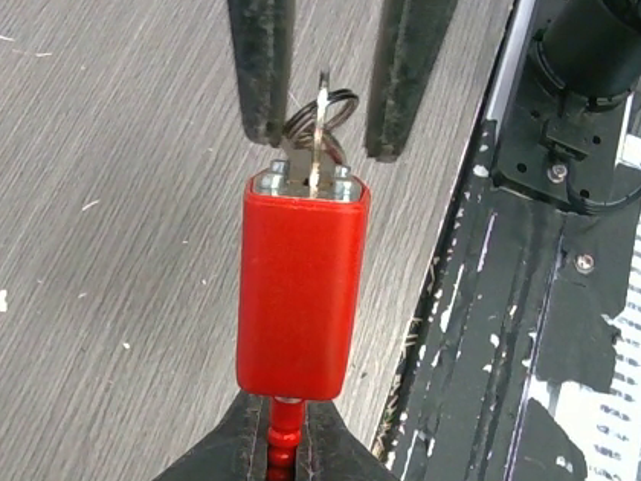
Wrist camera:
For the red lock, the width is 0.6 inches.
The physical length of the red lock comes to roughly 1.2 inches.
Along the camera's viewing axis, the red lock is 3.2 inches out.
